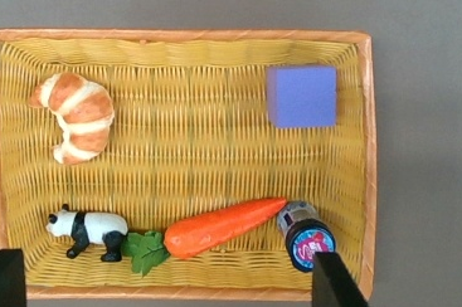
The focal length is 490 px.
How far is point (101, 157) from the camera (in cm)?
55.9
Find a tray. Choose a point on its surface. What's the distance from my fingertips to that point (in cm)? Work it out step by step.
Where the fingertips would meet: pixel (168, 280), depth ≈ 16.4 cm
Tray: pixel (183, 141), depth ≈ 56.0 cm
Forward = object depth - fingertip depth = 56.0 - 16.4 = 39.6 cm
Right of the fingertips ≈ -0.8 cm
Down from the fingertips ≈ -1.0 cm
Straight-line distance = √(forward² + right² + down²) = √(39.6² + (-0.8)² + (-1.0)²) = 39.6 cm
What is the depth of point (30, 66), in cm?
53.8
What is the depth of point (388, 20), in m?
0.556
